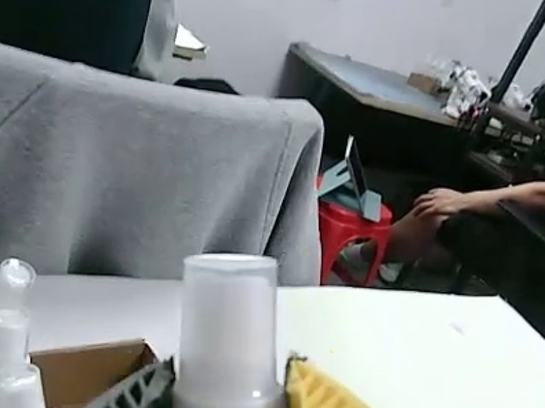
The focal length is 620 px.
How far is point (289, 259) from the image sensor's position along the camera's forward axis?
705 millimetres

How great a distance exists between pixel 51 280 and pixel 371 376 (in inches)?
13.19

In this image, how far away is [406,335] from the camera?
715mm

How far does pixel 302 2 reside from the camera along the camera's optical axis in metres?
2.608

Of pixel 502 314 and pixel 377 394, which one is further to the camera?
pixel 502 314

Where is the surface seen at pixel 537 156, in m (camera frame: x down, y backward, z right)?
(-0.148, -2.039, 0.839)

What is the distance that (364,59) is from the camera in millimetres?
2802

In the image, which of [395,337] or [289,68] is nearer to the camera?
[395,337]

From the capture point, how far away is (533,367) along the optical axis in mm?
735

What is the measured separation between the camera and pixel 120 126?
0.534m

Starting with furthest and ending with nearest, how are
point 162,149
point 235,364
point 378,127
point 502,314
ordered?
point 378,127 → point 502,314 → point 162,149 → point 235,364

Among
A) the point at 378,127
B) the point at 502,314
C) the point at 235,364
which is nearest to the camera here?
the point at 235,364

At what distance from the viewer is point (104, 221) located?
59.8cm

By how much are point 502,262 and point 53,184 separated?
137.5 cm

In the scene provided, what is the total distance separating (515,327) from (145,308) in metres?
0.486

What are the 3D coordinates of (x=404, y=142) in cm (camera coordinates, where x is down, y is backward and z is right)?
(-23.2, -241.7, 50.3)

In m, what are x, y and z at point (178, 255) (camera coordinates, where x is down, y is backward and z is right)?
(0.053, -0.635, -0.097)

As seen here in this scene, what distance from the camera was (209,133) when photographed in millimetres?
576

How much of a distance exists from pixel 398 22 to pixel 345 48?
0.250 m

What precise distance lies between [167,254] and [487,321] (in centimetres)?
42.8

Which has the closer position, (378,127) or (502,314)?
(502,314)

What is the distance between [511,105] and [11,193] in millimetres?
1902

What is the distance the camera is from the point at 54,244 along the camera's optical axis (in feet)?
1.892
